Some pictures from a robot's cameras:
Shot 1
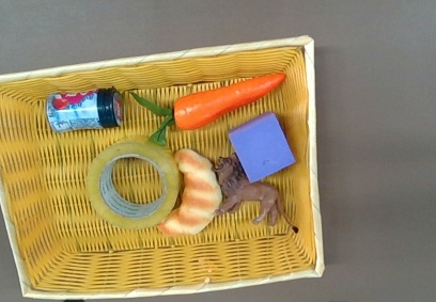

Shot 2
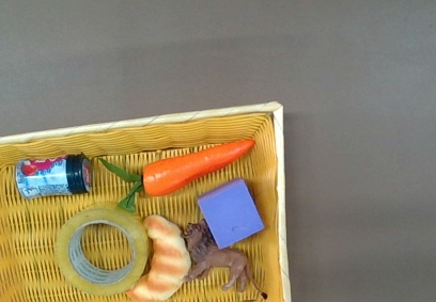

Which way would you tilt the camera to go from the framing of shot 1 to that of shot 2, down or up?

Up.

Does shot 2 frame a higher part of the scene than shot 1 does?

Yes.

